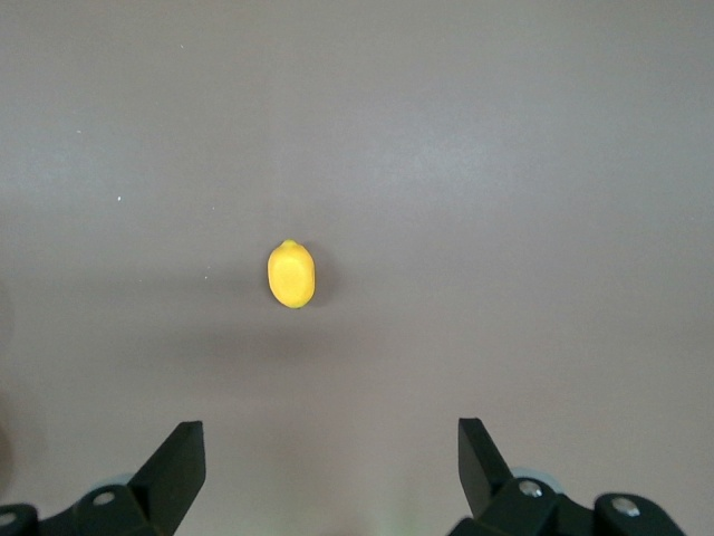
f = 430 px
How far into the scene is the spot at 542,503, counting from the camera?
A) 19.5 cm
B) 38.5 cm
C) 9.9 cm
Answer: C)
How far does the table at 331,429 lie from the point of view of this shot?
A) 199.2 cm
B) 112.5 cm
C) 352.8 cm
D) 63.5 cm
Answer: D)
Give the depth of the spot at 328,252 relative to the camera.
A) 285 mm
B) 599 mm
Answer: B)
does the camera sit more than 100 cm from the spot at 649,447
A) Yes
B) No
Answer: B)
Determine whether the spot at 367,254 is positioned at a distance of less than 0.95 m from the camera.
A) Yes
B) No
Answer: A)
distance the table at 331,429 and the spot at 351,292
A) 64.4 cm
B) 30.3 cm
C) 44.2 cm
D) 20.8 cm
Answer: D)
